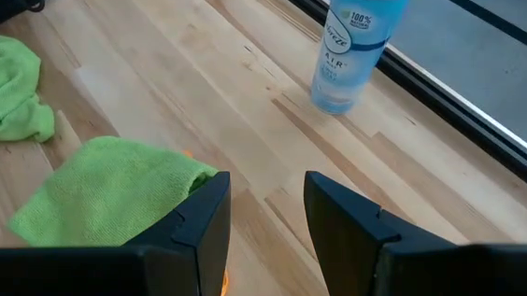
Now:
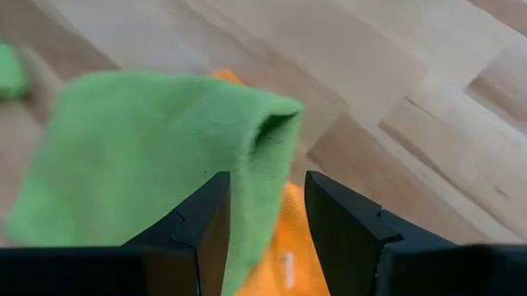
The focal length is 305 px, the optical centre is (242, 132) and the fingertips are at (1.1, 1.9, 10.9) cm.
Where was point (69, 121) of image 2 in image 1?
[87, 160]
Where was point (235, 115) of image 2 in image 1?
[189, 170]
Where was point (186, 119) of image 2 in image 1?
[160, 170]
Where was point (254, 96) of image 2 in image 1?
[198, 163]
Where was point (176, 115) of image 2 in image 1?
[156, 167]
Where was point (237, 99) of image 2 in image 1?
[192, 163]
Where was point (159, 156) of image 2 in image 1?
[140, 188]
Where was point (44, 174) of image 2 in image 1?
[55, 189]
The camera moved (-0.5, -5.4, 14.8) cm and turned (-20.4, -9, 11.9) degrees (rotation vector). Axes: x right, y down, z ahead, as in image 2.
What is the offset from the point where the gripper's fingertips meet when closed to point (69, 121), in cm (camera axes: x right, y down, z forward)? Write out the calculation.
Match in image 1: (87, 160)
Lens distortion: small
With the camera's turn undone = (87, 160) rotated by (20.4, 9, -11.9) degrees = (139, 77)
Shift in x = 139 - 69 = 70 px
Pixels from centre = 139 - 242 = -103 px
Depth = (focal length * move right - pixels from centre * move ahead) / shift = (305 * (-0.5) - (-103) * 14.8) / 70 = (-152.5 - (-1524.4)) / 70 = 1371.9 / 70 = 19.6 cm
Right of the camera ~ -11.3 cm
Down from the camera ~ -0.7 cm
Offset = (right, down, depth) - fingertips = (-11.3, -0.7, 19.6) - (1.1, 1.9, 10.9) = (-12.4, -2.6, 8.7) cm
Between the fingers? no
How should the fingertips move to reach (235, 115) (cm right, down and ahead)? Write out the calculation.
Match in image 1: (189, 170)
Lens distortion: small
With the camera's turn undone = (189, 170) rotated by (20.4, 9, -11.9) degrees = (235, 66)
Shift in y = 66 - 115 = -49 px
Pixels from centre = 66 - 132 = -66 px
Depth = (focal length * move down - pixels from centre * move ahead) / shift = (305 * (-5.4) - (-66) * 14.8) / (-49) = (-1647 - (-976.8)) / (-49) = -670.2 / (-49) = 13.7 cm
Right of the camera = (x - centre x) * depth / focal length = (235 - 242) * 13.7 / 305 = -0.3 cm
Down from the camera = (y - centre y) * depth / focal length = (115 - 132) * 13.7 / 305 = -0.8 cm
Offset = (right, down, depth) - fingertips = (-0.3, -0.8, 13.7) - (1.1, 1.9, 10.9) = (-1.4, -2.7, 2.8) cm
Between the fingers? no
